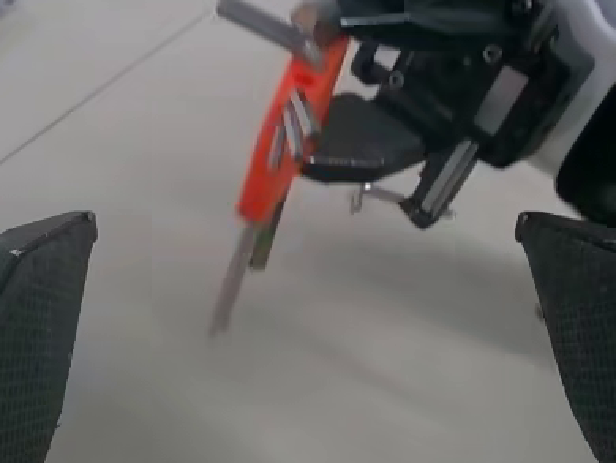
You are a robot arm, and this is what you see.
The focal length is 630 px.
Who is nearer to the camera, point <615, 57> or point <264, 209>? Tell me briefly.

That's point <264, 209>.

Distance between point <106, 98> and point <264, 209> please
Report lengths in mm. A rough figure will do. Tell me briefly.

Looks like 290 mm.

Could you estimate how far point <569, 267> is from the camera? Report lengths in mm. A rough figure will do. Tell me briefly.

Point <569, 267> sits about 92 mm away.

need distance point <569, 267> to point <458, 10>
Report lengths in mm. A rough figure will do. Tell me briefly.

That's roughly 97 mm.

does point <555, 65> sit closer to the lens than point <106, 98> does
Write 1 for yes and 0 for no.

1

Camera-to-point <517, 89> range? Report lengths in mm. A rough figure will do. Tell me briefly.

Maybe 182 mm.

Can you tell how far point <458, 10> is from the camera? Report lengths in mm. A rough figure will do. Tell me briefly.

About 165 mm from the camera.

